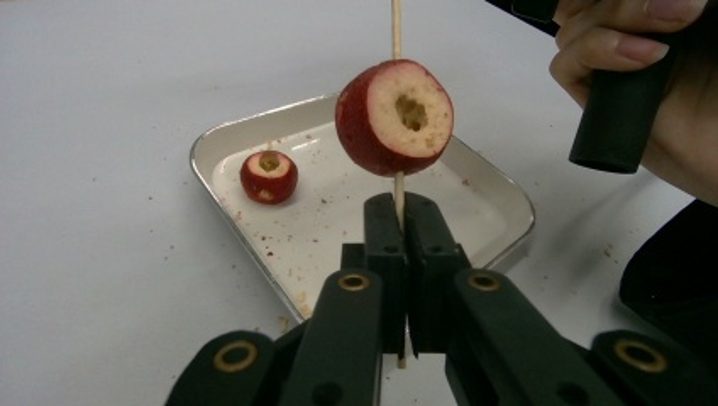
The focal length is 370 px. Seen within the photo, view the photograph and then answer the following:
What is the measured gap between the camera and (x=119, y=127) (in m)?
0.219

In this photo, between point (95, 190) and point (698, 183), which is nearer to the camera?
point (698, 183)

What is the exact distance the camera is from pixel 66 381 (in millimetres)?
127

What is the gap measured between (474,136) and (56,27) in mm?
334

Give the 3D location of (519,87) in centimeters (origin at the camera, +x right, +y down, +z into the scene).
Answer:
(15.5, -11.1, 35.1)

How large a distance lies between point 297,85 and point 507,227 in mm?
184

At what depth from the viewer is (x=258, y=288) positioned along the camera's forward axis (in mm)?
164

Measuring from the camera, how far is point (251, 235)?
0.585ft

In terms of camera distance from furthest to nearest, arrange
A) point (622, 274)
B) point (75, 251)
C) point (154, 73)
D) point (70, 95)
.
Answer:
1. point (154, 73)
2. point (70, 95)
3. point (622, 274)
4. point (75, 251)

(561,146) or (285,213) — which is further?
(561,146)

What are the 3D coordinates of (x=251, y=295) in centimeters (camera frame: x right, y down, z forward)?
(-4.7, 4.1, 16.1)

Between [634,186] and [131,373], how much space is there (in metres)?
0.325

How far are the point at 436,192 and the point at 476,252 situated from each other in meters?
0.046

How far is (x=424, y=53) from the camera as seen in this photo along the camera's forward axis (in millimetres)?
366

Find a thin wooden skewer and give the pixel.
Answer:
(397, 26)

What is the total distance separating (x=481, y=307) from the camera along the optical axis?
0.197 ft

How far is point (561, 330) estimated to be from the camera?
17.5 centimetres

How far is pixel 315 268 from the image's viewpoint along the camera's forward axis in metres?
0.172
